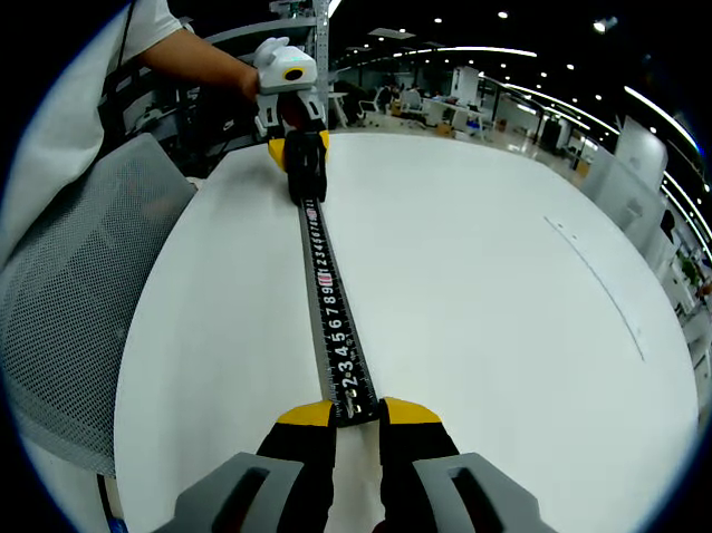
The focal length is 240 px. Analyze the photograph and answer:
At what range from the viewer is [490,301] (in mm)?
170

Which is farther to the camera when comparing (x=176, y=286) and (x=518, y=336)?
(x=176, y=286)

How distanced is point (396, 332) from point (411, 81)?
6057 millimetres

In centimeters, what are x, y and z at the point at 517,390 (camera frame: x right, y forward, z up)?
(11.1, 11.7, -8.3)

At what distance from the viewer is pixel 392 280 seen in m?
0.188

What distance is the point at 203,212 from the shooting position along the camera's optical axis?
0.285 metres

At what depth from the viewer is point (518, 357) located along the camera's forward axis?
0.135 metres

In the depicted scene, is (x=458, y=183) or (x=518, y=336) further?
(x=458, y=183)

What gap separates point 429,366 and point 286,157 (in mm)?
279

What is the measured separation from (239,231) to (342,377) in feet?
0.667

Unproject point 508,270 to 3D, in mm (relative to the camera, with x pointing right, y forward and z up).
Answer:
(149, 197, -2)

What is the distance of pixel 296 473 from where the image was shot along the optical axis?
4.4 cm

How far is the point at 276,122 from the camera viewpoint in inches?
11.23

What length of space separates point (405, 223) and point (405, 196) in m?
0.070

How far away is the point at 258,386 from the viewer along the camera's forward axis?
122 mm

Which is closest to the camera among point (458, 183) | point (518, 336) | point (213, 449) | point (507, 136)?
point (213, 449)

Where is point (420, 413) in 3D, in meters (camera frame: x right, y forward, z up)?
(0.027, 0.082, -0.061)

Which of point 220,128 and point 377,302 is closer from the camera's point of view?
point 377,302

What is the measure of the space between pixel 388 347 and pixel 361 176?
28.0cm

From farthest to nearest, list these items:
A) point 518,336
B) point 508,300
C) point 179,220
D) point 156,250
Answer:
1. point 179,220
2. point 156,250
3. point 508,300
4. point 518,336

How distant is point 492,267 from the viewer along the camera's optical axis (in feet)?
0.656

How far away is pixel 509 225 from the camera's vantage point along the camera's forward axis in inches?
10.22

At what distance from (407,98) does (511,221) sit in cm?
538.4
